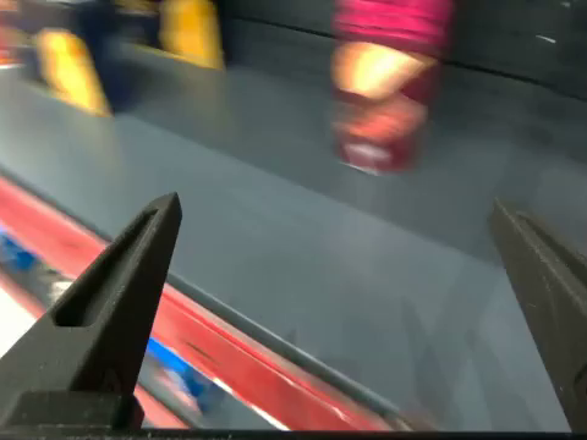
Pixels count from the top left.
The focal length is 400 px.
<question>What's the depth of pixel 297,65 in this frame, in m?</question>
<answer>The camera is 0.488 meters from pixel 297,65.</answer>
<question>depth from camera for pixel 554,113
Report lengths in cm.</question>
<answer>Around 37.0 centimeters.</answer>
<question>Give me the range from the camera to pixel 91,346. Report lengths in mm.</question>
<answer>Depth: 74 millimeters.</answer>
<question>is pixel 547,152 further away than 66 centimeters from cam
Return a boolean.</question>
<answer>false</answer>
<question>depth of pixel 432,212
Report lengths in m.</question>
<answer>Maybe 0.322 meters.</answer>
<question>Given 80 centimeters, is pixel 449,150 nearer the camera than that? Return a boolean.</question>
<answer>true</answer>
